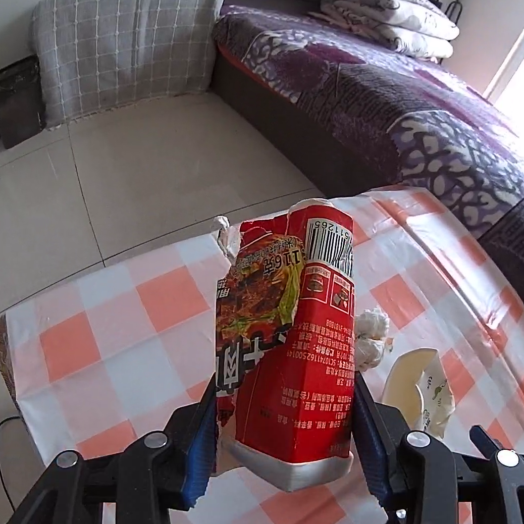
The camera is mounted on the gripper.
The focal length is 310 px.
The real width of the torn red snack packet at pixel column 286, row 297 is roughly 48 mm.
